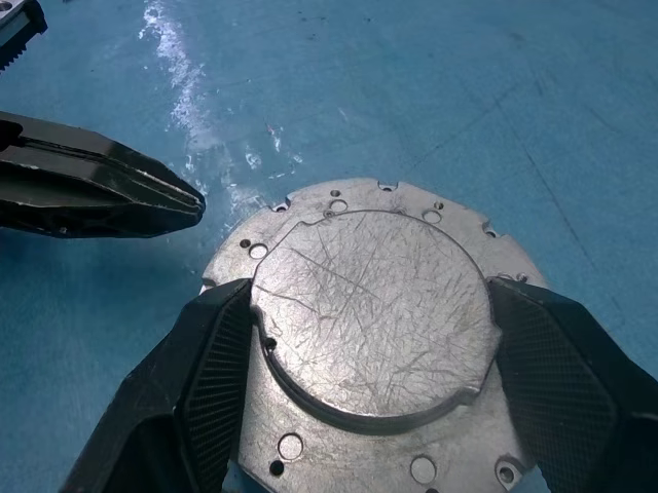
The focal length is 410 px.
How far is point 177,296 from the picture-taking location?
0.490ft

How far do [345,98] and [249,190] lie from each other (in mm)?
77

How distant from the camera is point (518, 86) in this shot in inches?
8.50

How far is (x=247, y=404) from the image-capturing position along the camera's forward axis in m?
0.088

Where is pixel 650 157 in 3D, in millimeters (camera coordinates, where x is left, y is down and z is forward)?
(-155, -42, 189)

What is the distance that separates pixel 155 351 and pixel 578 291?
0.153 m

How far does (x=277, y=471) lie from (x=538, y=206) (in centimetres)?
15.4

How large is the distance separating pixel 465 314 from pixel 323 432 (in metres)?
0.042

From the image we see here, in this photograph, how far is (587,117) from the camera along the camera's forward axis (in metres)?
0.203

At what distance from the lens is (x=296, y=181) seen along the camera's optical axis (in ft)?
0.609

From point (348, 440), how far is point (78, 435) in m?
0.094

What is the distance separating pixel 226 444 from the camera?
3.07 inches

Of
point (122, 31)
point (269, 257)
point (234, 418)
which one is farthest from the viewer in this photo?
point (122, 31)

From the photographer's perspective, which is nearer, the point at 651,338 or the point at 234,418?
the point at 234,418

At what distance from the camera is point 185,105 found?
0.202 m

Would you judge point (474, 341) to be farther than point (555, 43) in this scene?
No

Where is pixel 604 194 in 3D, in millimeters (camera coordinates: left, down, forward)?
(-125, -23, 178)

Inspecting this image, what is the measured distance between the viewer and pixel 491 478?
0.258ft

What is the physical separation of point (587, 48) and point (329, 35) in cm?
15.0

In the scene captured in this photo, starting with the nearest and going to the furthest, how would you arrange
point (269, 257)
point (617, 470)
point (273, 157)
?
point (617, 470)
point (269, 257)
point (273, 157)

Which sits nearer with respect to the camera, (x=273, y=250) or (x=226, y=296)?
(x=226, y=296)

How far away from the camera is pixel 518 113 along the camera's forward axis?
20.5 centimetres

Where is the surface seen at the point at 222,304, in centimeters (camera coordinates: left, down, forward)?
(2.0, 1.2, 8.4)
